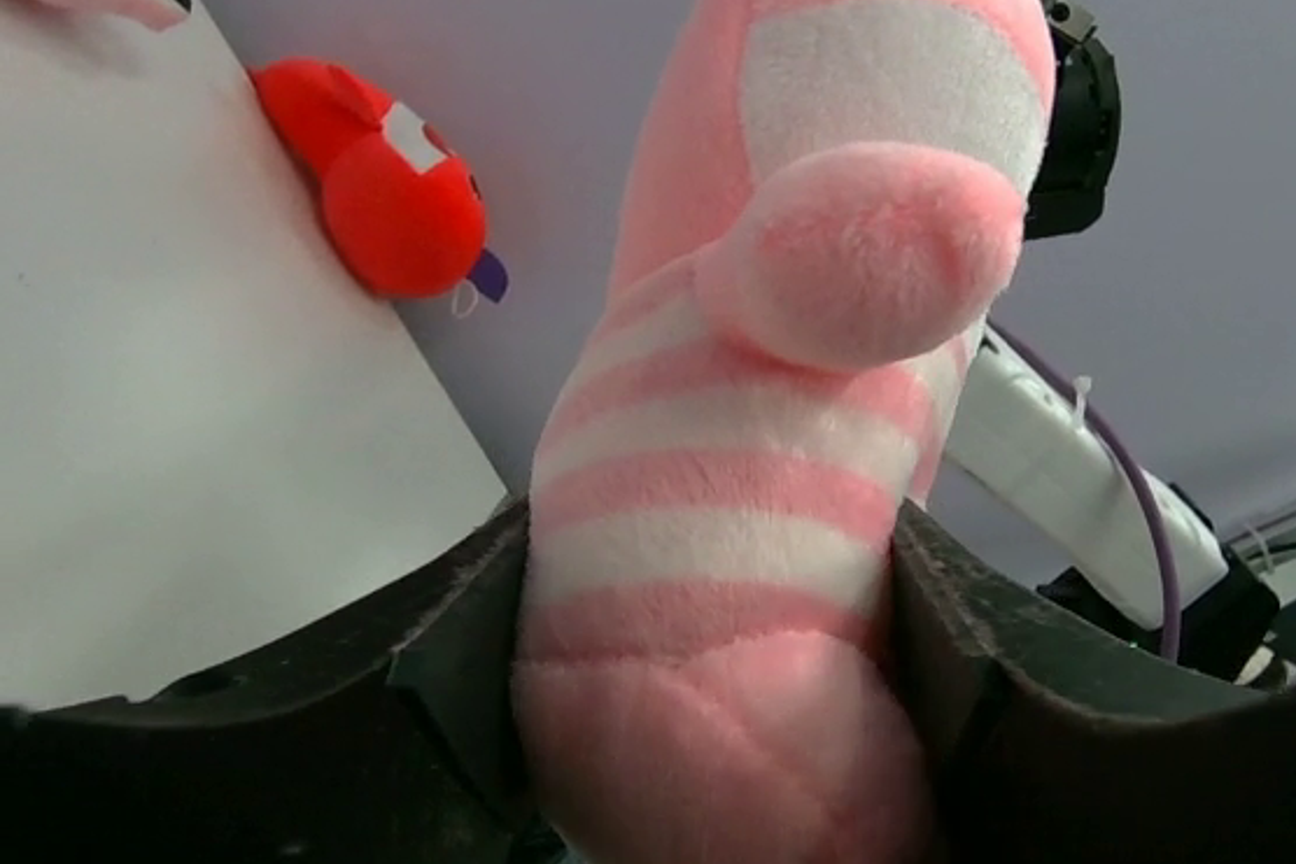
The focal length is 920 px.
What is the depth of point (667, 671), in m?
0.108
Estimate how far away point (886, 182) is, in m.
0.113
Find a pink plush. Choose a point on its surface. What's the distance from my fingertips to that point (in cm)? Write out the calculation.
Where the fingertips would meet: at (716, 508), depth ~ 14.9 cm
Pink plush: at (835, 164), depth ~ 11.6 cm
Forward = object depth - fingertip depth = 11.6 - 14.9 = -3.3 cm
Right of the fingertips ~ 1.6 cm
Down from the fingertips ~ -4.7 cm
Distance = sqrt(forward**2 + right**2 + down**2) = sqrt((-3.3)**2 + 1.6**2 + (-4.7)**2) = 6.0 cm
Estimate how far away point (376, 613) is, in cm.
9.4
